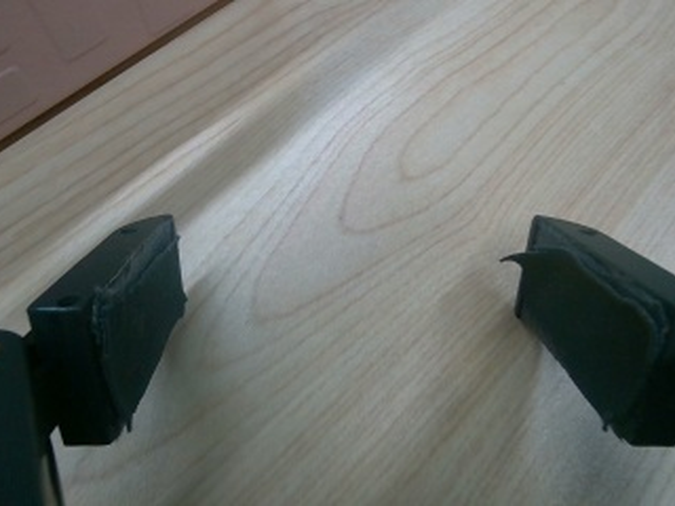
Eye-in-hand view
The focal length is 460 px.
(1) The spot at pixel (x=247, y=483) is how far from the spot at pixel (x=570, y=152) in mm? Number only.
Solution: 113
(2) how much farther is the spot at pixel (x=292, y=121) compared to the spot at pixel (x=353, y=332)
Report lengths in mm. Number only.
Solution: 24
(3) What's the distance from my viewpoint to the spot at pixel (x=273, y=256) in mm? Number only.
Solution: 107
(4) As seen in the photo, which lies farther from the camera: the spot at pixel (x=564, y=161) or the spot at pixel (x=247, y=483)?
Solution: spot at pixel (x=564, y=161)
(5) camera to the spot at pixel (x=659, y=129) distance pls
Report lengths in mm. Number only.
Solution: 129
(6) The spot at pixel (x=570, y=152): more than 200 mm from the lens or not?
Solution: no
